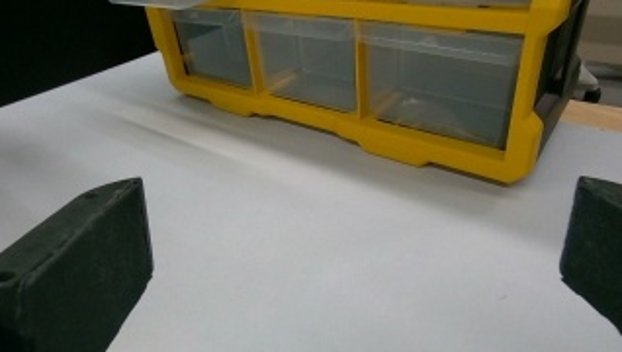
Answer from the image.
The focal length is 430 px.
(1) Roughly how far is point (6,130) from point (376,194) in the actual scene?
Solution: Roughly 43.1 cm.
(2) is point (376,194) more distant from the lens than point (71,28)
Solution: No.
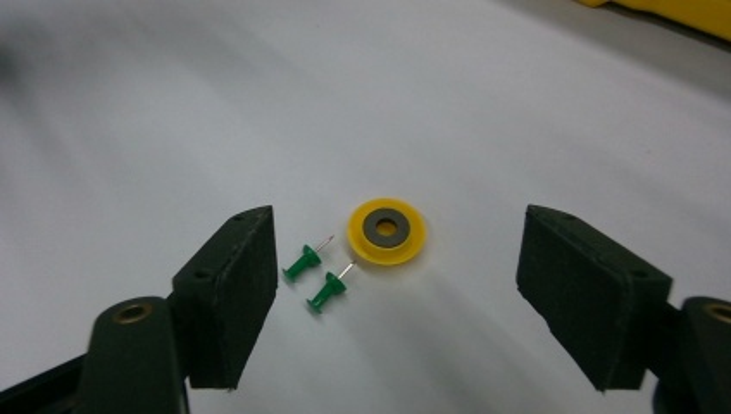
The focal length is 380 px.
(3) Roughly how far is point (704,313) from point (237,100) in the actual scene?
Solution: Roughly 19.5 cm.
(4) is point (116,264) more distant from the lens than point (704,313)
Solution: Yes.
